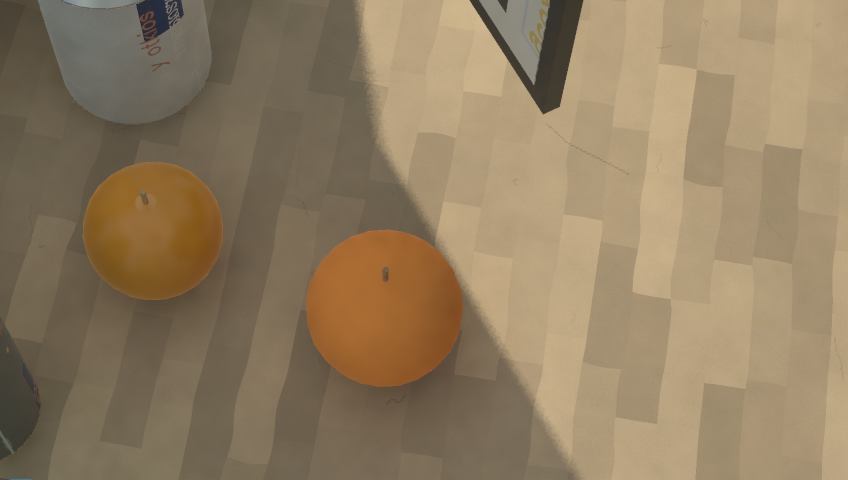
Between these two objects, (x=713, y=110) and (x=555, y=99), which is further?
(x=713, y=110)

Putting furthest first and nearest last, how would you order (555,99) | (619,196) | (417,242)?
(619,196) → (417,242) → (555,99)

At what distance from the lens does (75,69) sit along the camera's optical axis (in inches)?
29.26

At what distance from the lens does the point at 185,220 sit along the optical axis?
0.703m

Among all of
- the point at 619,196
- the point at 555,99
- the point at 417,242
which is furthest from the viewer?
the point at 619,196

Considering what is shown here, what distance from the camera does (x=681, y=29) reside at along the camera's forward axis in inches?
32.15

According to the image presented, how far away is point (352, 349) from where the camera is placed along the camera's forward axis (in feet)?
2.245

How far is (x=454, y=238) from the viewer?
0.763m

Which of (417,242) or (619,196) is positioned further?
(619,196)

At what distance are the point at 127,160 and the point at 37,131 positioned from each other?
0.047 m

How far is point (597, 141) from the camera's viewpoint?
0.787 m

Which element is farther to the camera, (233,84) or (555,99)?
(233,84)

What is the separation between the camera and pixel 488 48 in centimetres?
80.8

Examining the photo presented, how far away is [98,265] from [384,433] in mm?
148

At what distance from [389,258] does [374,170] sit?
0.098 meters

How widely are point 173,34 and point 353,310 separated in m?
0.155

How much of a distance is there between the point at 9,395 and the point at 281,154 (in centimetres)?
18.6

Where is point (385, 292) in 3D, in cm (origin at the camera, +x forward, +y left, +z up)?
(68.0, 1.6, -2.2)

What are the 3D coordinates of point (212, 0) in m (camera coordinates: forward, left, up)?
(0.814, 0.107, 0.122)

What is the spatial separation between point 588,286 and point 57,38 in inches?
10.64

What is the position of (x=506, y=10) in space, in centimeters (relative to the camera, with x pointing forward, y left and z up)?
(64.7, -3.3, 9.3)

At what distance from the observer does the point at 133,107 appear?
2.503ft

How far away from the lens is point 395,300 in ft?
2.230
